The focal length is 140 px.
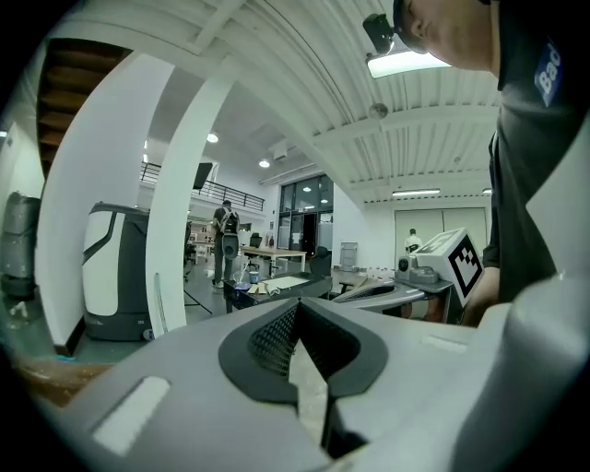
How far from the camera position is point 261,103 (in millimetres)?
1145

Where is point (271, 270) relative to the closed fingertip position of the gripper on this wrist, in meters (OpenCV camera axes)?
(-0.279, 0.358, 1.288)

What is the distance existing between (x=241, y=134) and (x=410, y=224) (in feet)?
23.902

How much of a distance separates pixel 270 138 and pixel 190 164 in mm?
5624

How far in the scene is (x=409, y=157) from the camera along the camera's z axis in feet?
6.531

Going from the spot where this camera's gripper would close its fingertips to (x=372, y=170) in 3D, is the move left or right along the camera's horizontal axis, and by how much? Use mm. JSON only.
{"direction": "right", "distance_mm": 1640}

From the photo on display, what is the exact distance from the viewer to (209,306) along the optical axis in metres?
1.522

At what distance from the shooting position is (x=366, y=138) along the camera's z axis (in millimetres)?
1827

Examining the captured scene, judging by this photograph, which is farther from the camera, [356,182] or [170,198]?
[356,182]

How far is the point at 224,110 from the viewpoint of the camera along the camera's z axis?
11.332 ft

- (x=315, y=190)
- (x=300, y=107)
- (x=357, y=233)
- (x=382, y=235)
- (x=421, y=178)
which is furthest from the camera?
(x=315, y=190)

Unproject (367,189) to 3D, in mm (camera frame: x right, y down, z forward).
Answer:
(1802, -1079, 3289)

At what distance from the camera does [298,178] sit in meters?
7.088

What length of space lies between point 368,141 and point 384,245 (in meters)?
3.791

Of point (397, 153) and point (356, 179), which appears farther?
point (356, 179)

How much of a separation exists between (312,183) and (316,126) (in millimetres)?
5178

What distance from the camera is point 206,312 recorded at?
1342 millimetres

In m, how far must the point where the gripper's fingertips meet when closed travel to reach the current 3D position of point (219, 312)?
1.885

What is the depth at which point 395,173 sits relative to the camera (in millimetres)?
2645

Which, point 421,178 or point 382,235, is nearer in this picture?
point 421,178

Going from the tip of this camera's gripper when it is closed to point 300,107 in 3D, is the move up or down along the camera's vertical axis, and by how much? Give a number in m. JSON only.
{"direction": "up", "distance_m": 1.622}

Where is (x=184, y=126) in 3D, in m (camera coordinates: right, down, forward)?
(-0.698, -0.648, 0.592)

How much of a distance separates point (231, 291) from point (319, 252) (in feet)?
4.652

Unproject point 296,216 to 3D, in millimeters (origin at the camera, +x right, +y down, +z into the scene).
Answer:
(-61, -768, 7042)

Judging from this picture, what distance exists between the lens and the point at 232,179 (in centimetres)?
685.4

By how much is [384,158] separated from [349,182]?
1.257 meters

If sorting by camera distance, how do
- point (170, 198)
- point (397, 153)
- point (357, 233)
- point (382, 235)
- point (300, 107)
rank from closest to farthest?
1. point (170, 198)
2. point (300, 107)
3. point (397, 153)
4. point (382, 235)
5. point (357, 233)
